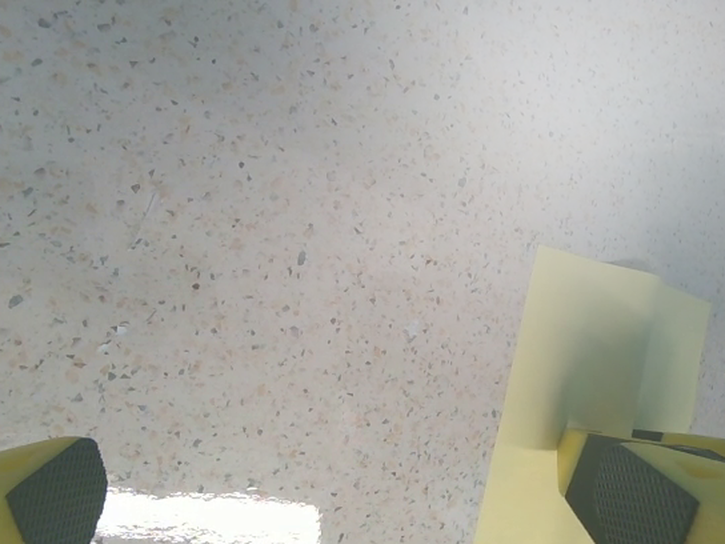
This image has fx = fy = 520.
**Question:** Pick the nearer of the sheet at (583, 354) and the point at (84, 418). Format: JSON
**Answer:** {"value": "point at (84, 418)"}

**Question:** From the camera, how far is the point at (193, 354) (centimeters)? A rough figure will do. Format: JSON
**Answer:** {"value_cm": 18}

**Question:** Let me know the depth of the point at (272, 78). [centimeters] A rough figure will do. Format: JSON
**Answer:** {"value_cm": 18}

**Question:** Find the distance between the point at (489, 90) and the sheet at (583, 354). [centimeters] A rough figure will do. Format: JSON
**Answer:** {"value_cm": 16}

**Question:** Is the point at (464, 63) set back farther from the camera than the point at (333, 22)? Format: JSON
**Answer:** {"value": true}

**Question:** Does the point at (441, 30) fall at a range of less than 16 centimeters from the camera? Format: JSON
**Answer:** {"value": false}

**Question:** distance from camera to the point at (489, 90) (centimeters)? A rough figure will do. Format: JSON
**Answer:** {"value_cm": 24}

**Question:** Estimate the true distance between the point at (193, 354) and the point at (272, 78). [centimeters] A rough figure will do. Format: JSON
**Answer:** {"value_cm": 10}

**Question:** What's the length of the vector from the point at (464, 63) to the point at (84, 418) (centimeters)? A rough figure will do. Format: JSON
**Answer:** {"value_cm": 20}

